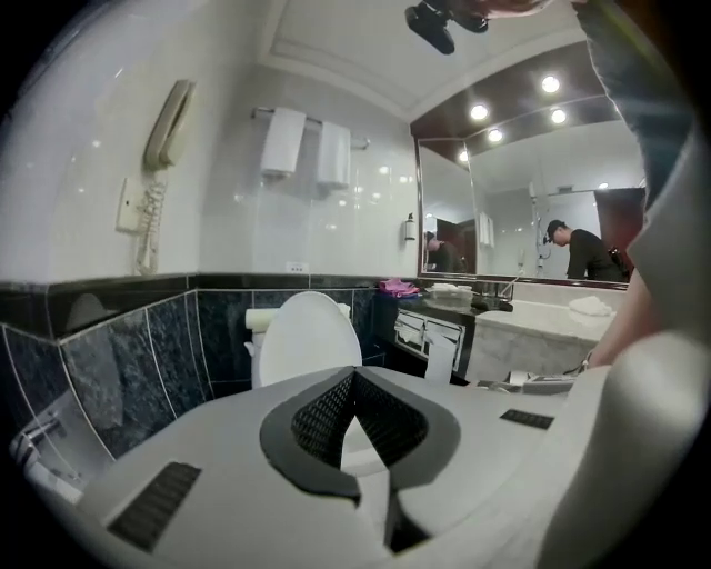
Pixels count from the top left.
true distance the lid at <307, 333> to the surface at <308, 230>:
17.3 inches.
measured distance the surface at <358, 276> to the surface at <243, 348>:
24.6 inches.
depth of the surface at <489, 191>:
36.4 inches.
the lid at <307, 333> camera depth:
21.0 inches.
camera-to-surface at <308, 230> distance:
27.9 inches.
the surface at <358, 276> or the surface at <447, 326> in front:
The surface at <447, 326>.
